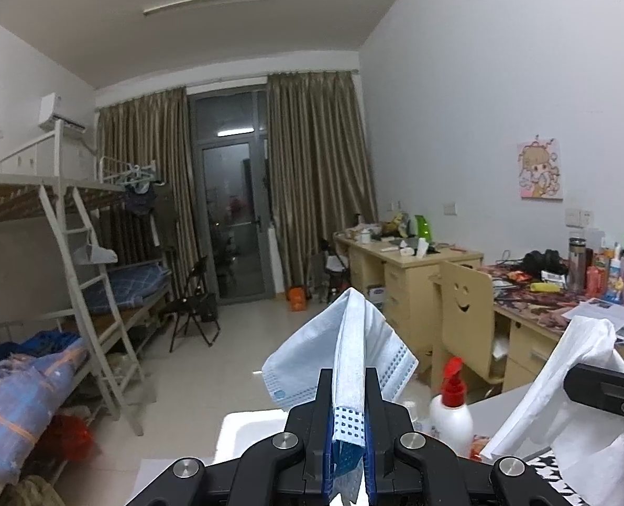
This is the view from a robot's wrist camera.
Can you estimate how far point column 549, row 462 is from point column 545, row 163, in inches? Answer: 56.6 in
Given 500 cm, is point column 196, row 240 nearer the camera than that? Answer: yes
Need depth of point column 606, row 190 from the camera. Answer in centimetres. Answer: 89.0 cm
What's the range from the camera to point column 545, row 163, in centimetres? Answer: 123.0 cm
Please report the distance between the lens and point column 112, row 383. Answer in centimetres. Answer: 140.2 cm
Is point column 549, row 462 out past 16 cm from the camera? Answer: yes
